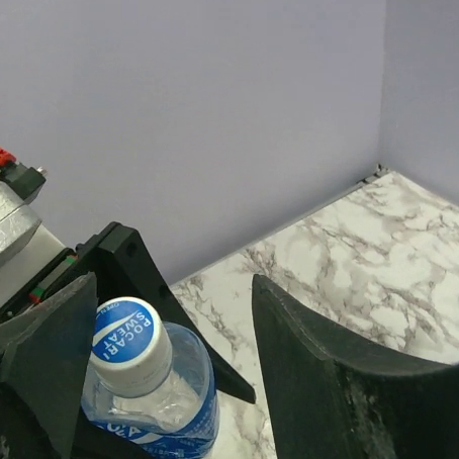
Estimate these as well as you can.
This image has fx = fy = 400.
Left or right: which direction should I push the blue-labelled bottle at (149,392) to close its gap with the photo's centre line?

Right

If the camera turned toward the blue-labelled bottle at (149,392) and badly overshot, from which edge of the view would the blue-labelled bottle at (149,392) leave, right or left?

Right

